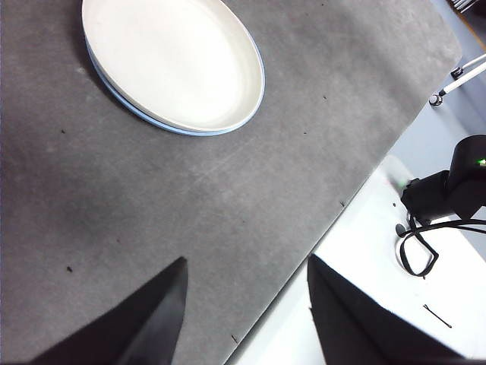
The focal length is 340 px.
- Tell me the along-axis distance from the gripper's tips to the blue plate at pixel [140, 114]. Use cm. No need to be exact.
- I'd say 24 cm.
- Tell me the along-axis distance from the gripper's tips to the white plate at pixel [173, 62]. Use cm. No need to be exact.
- I'd say 31 cm.
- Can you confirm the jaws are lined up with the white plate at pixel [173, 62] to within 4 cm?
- no
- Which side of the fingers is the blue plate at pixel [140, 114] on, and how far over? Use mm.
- It comes to 106 mm left.
